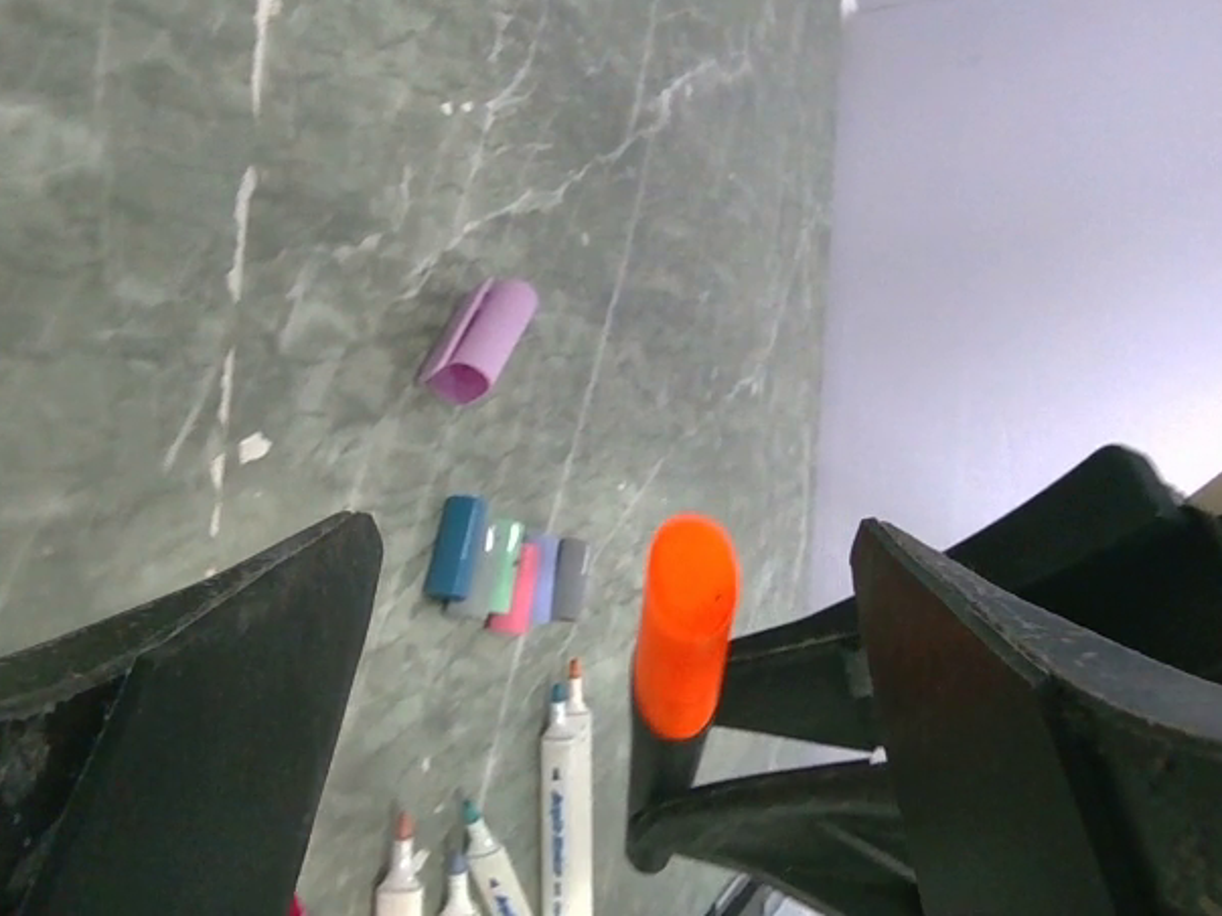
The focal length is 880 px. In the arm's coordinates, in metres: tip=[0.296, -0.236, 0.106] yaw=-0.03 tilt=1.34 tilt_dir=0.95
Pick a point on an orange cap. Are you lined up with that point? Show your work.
Orange cap: at (683, 621)
Where the gripper would land if it went straight down: (612, 537)
Offset right in the picture ~ 0.001 m
Offset up in the picture ~ -0.014 m
Picture right, in the arm's axes = (cos(yaw), sin(yaw)) = (cos(-0.03), sin(-0.03)) = (1.000, -0.030)
Picture up, in the arm's axes = (-sin(yaw), cos(yaw)) = (0.030, 1.000)
Move = offset right * picture right + offset up * picture up = 0.001 * (1.000, -0.030) + (-0.014) * (0.030, 1.000) = (0.001, -0.014) m
Goal = tip + move = (0.296, -0.236) + (0.001, -0.014) = (0.297, -0.250) m
Length of the move = sqrt(0.001**2 + (-0.014)**2) = 0.014 m
Lined up (within 0.02 m)? 0.014 < 0.02, so yes
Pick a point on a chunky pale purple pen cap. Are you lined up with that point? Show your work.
Chunky pale purple pen cap: at (487, 327)
Where the gripper would land if it went straight down: (612, 537)
Offset right in the picture ~ 0.078 m, ignoring height (the point only appears left of the landing spot because of the viewpoint)
Offset up in the picture ~ 0.053 m
Picture right, in the arm's axes = (cos(yaw), sin(yaw)) = (cos(-0.03), sin(-0.03)) = (1.000, -0.030)
Picture up, in the arm's axes = (-sin(yaw), cos(yaw)) = (0.030, 1.000)
Move = offset right * picture right + offset up * picture up = 0.078 * (1.000, -0.030) + 0.053 * (0.030, 1.000) = (0.080, 0.051) m
Goal = tip + move = (0.296, -0.236) + (0.080, 0.051) = (0.376, -0.185) m
Length of the move = sqrt(0.080**2 + 0.051**2) = 0.095 m
Lined up (within 0.02 m)? 0.095 >= 0.02, so no
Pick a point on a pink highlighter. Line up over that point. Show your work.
Pink highlighter: at (509, 623)
Where the gripper would land if it went straight down: (612, 537)
Offset right in the picture ~ 0.115 m, ignoring height (the point only appears left of the landing spot because of the viewpoint)
Offset up in the picture ~ -0.038 m
Picture right, in the arm's axes = (cos(yaw), sin(yaw)) = (cos(-0.03), sin(-0.03)) = (1.000, -0.030)
Picture up, in the arm's axes = (-sin(yaw), cos(yaw)) = (0.030, 1.000)
Move = offset right * picture right + offset up * picture up = 0.115 * (1.000, -0.030) + (-0.038) * (0.030, 1.000) = (0.114, -0.041) m
Goal = tip + move = (0.296, -0.236) + (0.114, -0.041) = (0.410, -0.277) m
Length of the move = sqrt(0.114**2 + (-0.041)**2) = 0.121 m
Lined up already (within 0.02 m)? 0.121 >= 0.02, so no
